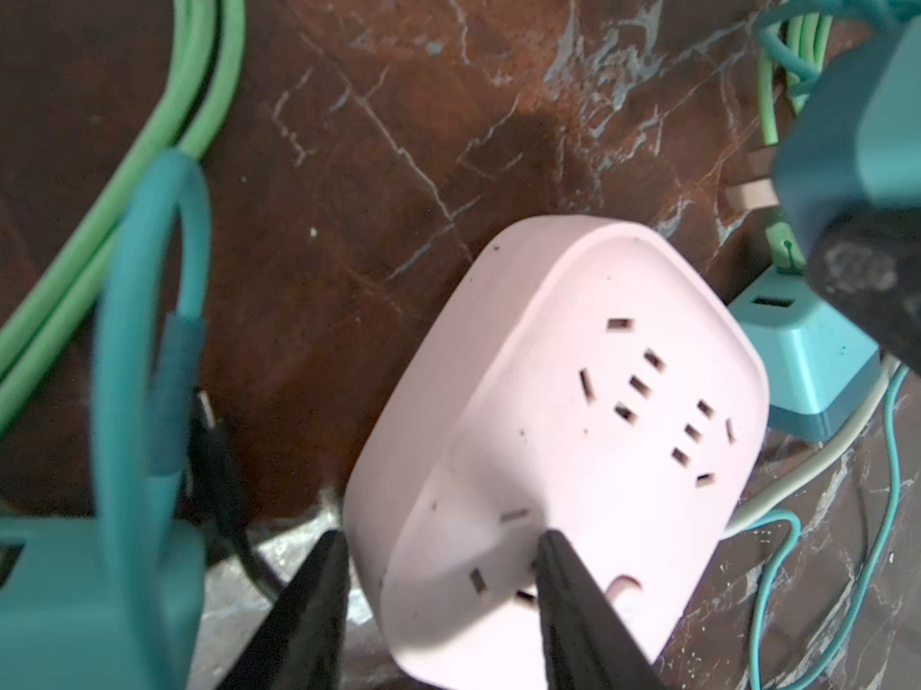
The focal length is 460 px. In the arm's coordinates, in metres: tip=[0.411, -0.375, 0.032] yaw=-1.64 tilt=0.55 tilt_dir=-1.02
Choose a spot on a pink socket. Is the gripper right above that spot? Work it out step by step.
Pink socket: at (501, 382)
Spot straight below the gripper: (438, 561)
Offset right in the image ~ 0.008 m
Offset up in the image ~ 0.037 m
Image right, in the arm's axes = (cos(yaw), sin(yaw)) = (cos(-1.64), sin(-1.64)) = (-0.069, -0.998)
Image up, in the arm's axes = (-sin(yaw), cos(yaw)) = (0.998, -0.069)
Move = offset right * image right + offset up * image up = 0.008 * (-0.069, -0.998) + 0.037 * (0.998, -0.069) = (0.036, -0.011) m
Target = tip + move = (0.411, -0.375) + (0.036, -0.011) = (0.447, -0.386) m
Length of the move = sqrt(0.036**2 + (-0.011)**2) = 0.038 m
Lined up (within 0.02 m)? 0.038 >= 0.02, so no
